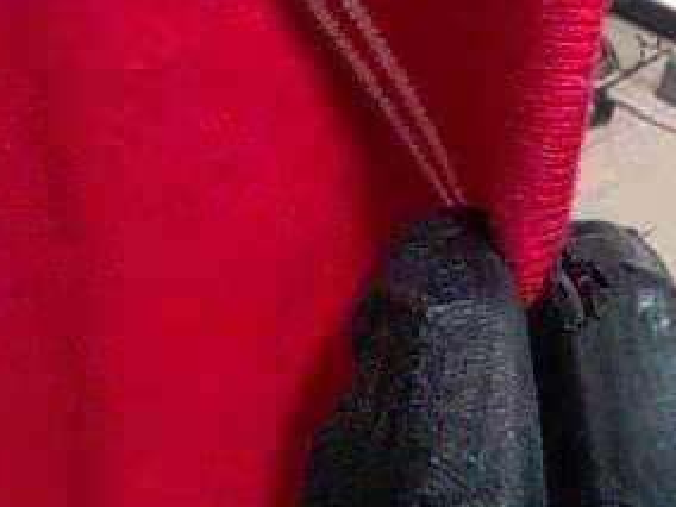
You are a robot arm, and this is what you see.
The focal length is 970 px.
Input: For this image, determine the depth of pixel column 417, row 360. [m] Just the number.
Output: 0.068
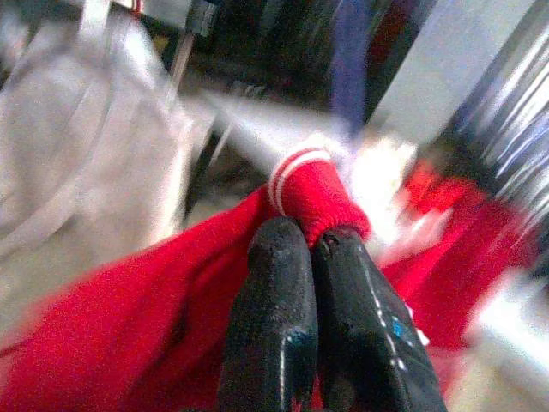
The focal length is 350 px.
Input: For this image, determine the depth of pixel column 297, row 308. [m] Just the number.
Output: 0.061
